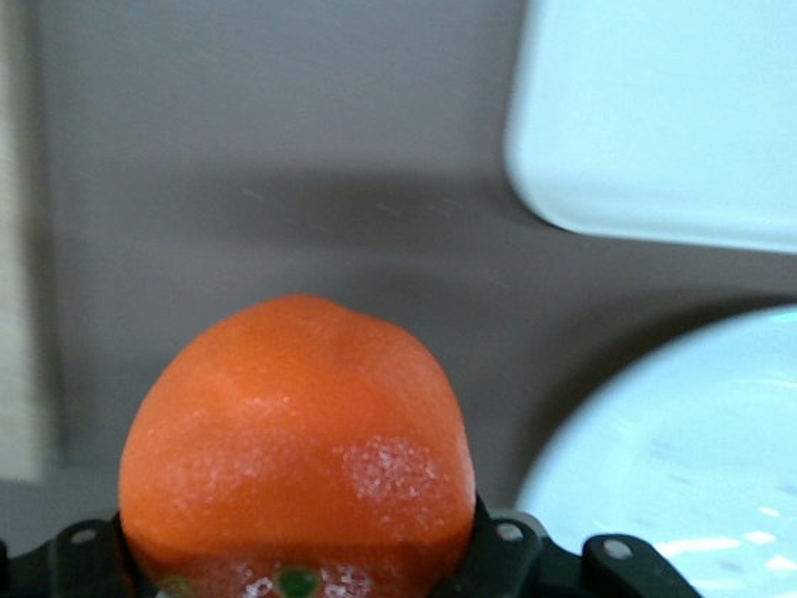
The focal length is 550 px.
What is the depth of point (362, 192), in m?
0.220
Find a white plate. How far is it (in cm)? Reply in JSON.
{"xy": [678, 456], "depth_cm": 24.8}
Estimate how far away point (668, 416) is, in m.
0.238
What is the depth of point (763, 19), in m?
0.191
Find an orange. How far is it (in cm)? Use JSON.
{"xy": [295, 466], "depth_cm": 9.4}
